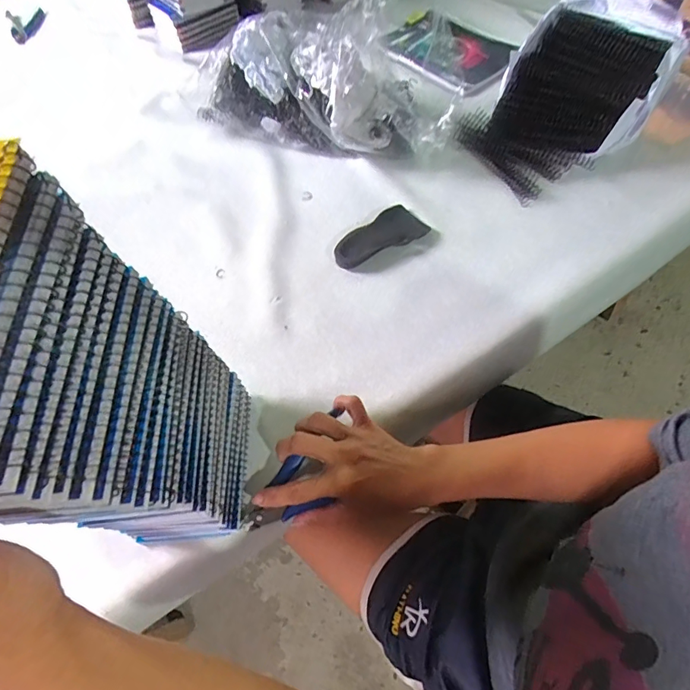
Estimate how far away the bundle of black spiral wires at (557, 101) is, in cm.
60.2
